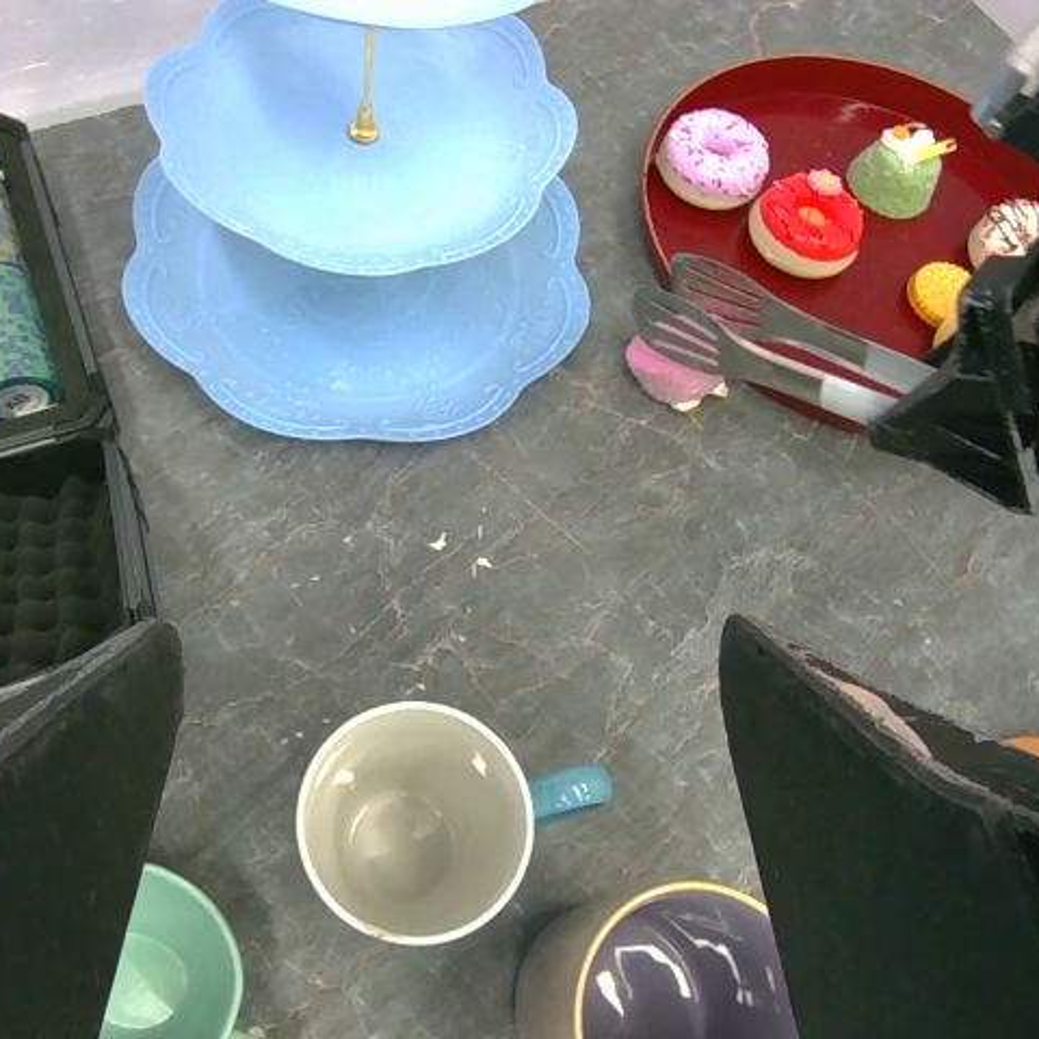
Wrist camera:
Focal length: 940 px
If the arm picks up the green pastry and sets it down on the pink doughnut, is its sideways motion in the image leftward? -> Yes
Would the left-right distance between the pink doughnut and the green pastry start shrinking if the pink doughnut rolled toward the right of the picture? -> Yes
